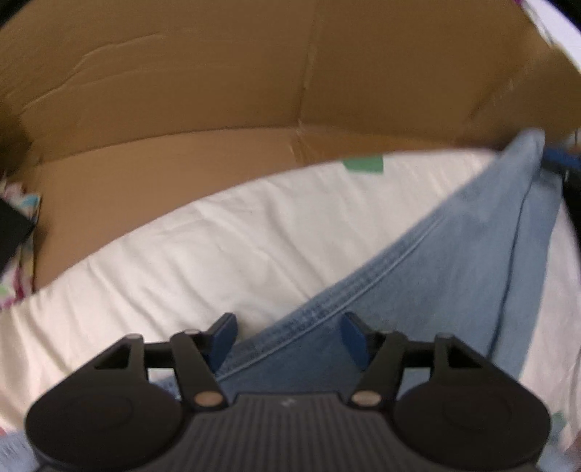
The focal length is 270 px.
the surface at (x=294, y=216) compared to the surface at (x=372, y=116), nearer: The surface at (x=294, y=216)
nearer to lens (the surface at (x=425, y=158) / the surface at (x=149, y=45)): The surface at (x=149, y=45)
range to the surface at (x=270, y=326): 14.6 cm
the surface at (x=349, y=111) vs the surface at (x=301, y=39) nearer: The surface at (x=301, y=39)
